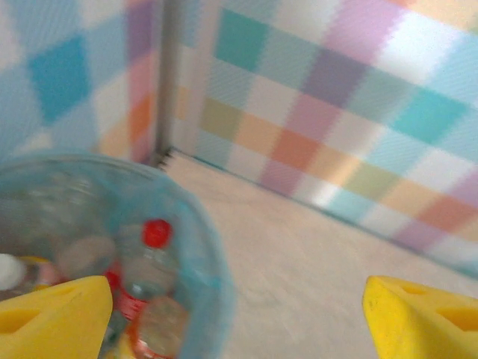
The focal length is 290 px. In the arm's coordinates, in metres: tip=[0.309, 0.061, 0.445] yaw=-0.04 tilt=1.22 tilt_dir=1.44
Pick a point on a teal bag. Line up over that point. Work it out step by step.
Teal bag: pixel (202, 254)
Going straight down, the gripper lands: below the image
Offset right in the image ≈ 0.007 m
Offset up in the image ≈ 0.091 m
Image right, in the arm's axes = (cos(yaw), sin(yaw)) = (cos(-0.04), sin(-0.04)) = (0.999, -0.040)
Image up, in the arm's axes = (-sin(yaw), cos(yaw)) = (0.040, 0.999)
Move = offset right × image right + offset up × image up = 0.007 × (0.999, -0.040) + 0.091 × (0.040, 0.999) = (0.011, 0.091) m
Target = tip + move = (0.309, 0.061) + (0.011, 0.091) = (0.320, 0.152) m
Distance to move = √(0.011² + 0.091²) = 0.092 m
Lined up already (within 0.02 m)? 0.092 ≥ 0.02, so no
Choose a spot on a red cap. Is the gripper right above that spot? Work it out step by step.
Red cap: pixel (157, 233)
Going straight down, the gripper lands: below the image
Offset right in the image ≈ -0.036 m
Offset up in the image ≈ 0.133 m
Image right, in the arm's axes = (cos(yaw), sin(yaw)) = (cos(-0.04), sin(-0.04)) = (0.999, -0.040)
Image up, in the arm's axes = (-sin(yaw), cos(yaw)) = (0.040, 0.999)
Move = offset right × image right + offset up × image up = -0.036 × (0.999, -0.040) + 0.133 × (0.040, 0.999) = (-0.031, 0.134) m
Target = tip + move = (0.309, 0.061) + (-0.031, 0.134) = (0.278, 0.195) m
Distance to move = √((-0.031)² + 0.134²) = 0.138 m
Lined up (within 0.02 m)? 0.138 ≥ 0.02, so no
